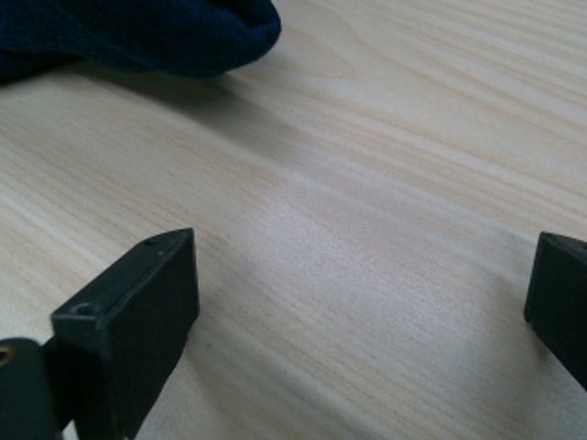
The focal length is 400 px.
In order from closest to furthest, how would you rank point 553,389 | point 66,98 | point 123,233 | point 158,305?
point 158,305
point 553,389
point 123,233
point 66,98

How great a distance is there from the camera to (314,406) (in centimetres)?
9.3

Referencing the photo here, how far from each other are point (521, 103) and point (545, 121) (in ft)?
0.03

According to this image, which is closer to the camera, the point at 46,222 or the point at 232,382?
the point at 232,382

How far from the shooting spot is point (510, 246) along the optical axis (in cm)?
10.7

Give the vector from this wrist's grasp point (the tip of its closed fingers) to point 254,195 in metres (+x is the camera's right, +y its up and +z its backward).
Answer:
(-0.029, 0.014, -0.009)

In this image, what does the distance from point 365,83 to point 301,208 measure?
55mm

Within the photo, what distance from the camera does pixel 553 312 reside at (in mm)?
76

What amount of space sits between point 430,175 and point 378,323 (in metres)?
0.05

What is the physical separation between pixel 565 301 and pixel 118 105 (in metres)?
0.14

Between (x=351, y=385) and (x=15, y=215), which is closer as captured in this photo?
(x=351, y=385)

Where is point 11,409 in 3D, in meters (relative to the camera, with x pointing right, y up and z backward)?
(-0.030, -0.020, -0.045)

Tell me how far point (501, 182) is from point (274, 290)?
7.6cm

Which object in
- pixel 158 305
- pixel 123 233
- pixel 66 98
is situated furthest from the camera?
pixel 66 98

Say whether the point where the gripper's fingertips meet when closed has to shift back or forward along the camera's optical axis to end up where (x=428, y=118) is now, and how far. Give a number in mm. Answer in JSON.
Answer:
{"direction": "forward", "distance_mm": 19}

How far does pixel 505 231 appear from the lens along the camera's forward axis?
0.11 meters

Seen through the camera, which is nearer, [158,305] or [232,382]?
[158,305]

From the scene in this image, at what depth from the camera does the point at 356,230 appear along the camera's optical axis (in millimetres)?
113

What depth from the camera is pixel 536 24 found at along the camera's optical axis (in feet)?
0.49

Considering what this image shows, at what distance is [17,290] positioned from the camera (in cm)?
11.1

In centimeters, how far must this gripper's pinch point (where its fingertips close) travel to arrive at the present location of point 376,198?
1.6

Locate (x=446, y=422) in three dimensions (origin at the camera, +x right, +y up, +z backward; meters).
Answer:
(0.035, -0.047, -0.089)

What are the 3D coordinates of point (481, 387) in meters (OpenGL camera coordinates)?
(0.045, -0.040, -0.091)

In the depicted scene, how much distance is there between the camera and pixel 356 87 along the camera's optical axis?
13.9cm

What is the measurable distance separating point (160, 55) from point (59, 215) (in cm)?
5.5

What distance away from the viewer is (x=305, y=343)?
99mm

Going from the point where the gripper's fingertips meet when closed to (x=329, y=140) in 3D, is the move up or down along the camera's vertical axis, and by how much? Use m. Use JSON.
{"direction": "up", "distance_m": 0.032}
